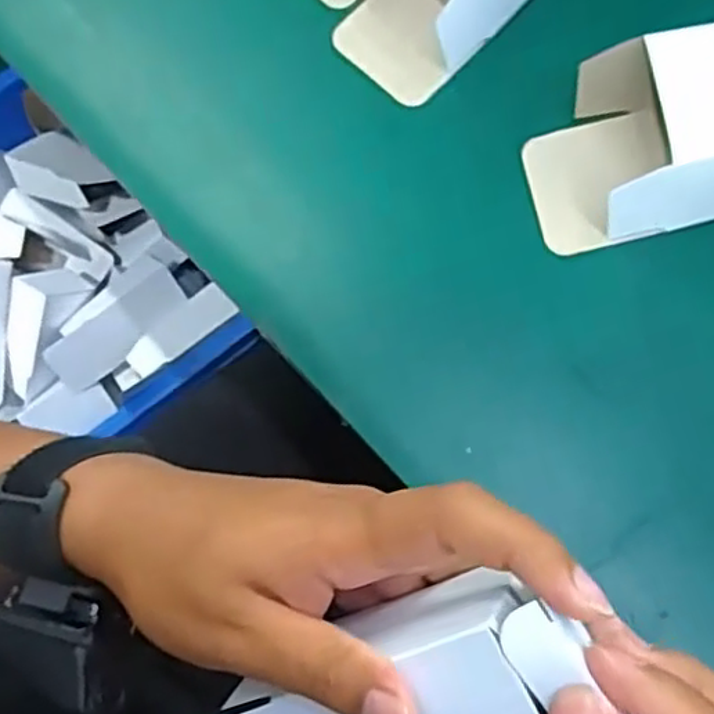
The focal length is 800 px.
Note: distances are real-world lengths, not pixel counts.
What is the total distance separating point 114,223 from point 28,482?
0.671 metres

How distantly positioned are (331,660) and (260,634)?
0.023 meters

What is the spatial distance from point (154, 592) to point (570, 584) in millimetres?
127

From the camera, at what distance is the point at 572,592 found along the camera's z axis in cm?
18.7

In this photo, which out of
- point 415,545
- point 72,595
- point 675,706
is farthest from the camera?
point 72,595

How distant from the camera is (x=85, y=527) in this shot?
0.266m

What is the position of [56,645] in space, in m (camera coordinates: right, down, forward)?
(-0.104, 0.100, 0.276)

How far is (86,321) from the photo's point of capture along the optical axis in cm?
80.3

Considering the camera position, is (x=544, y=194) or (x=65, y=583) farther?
(x=544, y=194)

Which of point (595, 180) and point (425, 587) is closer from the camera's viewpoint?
point (425, 587)

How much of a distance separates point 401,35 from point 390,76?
2.3 centimetres

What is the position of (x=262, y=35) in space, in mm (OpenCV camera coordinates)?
(-48, -166, 440)

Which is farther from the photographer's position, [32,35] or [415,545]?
[32,35]

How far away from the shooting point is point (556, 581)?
0.620ft

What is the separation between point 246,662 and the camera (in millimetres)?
227

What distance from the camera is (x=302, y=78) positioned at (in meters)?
0.432

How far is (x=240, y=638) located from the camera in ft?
0.745

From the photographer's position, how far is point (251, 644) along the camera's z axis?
8.88 inches

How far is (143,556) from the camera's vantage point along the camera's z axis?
0.248 m

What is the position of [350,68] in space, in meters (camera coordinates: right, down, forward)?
(-0.002, -0.146, 0.427)

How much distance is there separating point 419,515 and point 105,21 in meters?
0.368

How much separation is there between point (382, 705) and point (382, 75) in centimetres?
31.8

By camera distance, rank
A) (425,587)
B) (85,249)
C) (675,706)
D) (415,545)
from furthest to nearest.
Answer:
(85,249) → (425,587) → (415,545) → (675,706)
